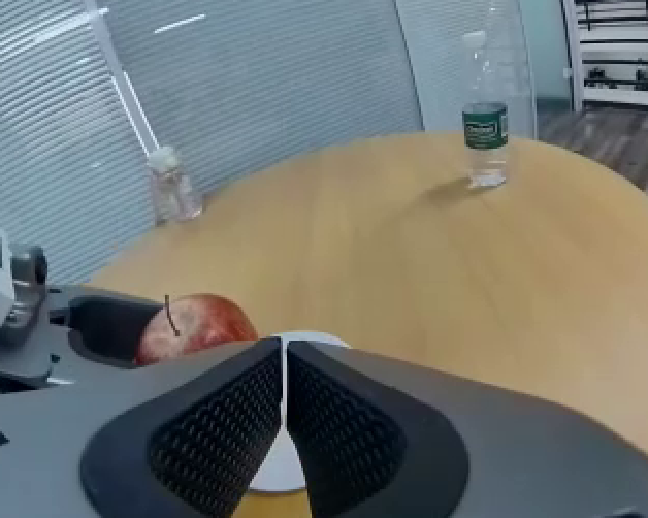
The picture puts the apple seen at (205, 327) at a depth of 17 cm.
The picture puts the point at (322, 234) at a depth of 50 cm.
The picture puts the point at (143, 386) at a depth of 7 cm.
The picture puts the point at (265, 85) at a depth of 88 cm.
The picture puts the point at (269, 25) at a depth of 80 cm.
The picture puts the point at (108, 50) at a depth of 61 cm.
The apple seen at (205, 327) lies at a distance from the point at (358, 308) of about 21 cm.
